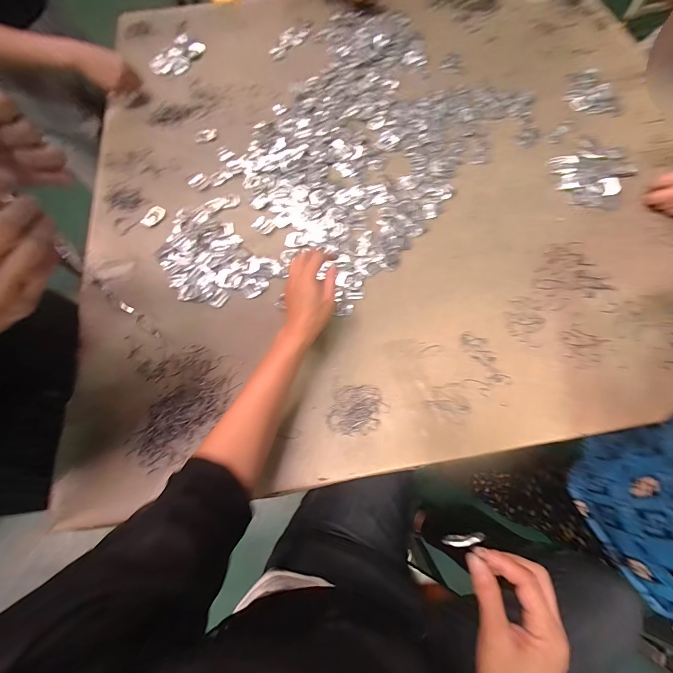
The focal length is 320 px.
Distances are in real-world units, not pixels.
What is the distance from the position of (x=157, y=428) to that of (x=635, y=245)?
79.8 cm

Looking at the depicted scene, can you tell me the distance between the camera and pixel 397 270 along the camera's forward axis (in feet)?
1.779

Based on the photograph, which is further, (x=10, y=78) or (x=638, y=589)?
(x=10, y=78)

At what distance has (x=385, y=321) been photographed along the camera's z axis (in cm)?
51.1

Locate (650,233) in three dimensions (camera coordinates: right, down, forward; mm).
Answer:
(524, -172, 529)

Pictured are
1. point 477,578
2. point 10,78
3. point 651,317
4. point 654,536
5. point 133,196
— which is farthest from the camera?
point 10,78

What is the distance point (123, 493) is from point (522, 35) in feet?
4.111

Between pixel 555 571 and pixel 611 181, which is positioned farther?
pixel 611 181

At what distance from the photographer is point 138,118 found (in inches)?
29.51

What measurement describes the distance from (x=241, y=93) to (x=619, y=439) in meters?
1.012

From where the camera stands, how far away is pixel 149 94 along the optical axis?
76.6 cm

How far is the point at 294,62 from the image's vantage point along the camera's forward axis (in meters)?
0.781

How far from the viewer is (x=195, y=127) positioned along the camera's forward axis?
70.4 centimetres

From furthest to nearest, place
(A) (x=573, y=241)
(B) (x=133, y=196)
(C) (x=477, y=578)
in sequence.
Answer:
1. (B) (x=133, y=196)
2. (A) (x=573, y=241)
3. (C) (x=477, y=578)

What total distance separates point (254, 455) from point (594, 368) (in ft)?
1.617

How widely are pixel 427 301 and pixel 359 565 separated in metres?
0.391

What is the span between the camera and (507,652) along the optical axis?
0.796 ft

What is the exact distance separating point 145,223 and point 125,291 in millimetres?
156

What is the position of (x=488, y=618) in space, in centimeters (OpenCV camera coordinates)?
(12.5, 23.2, 26.1)

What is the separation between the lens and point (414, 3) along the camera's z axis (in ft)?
2.849

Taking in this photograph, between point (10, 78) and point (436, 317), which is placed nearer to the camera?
point (436, 317)

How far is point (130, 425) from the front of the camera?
45.7 cm

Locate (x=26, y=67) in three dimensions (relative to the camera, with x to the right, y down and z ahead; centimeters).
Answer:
(-72.9, -63.4, 74.7)
